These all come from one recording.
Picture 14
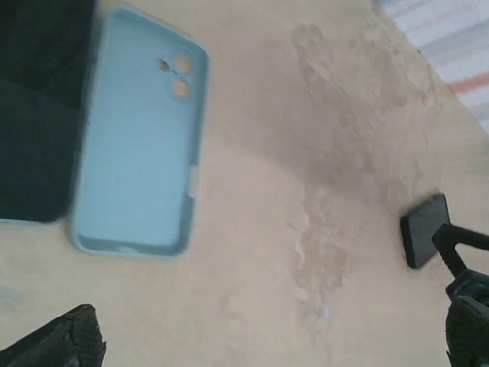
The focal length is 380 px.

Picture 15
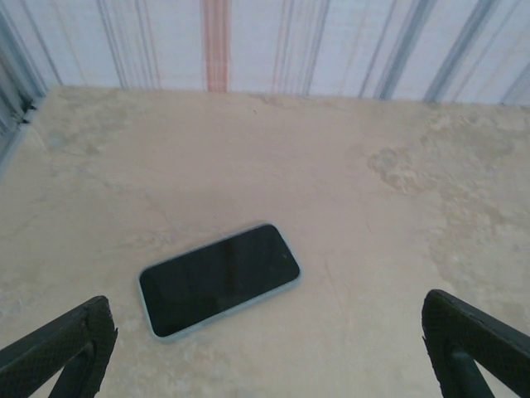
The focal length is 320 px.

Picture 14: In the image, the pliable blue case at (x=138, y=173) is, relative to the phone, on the left.
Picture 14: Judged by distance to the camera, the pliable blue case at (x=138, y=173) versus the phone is closer.
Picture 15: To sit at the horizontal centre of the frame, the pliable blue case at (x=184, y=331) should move right.
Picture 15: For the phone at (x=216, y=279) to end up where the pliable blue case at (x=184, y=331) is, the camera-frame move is 25 mm to the left, 41 mm down and 23 mm back.
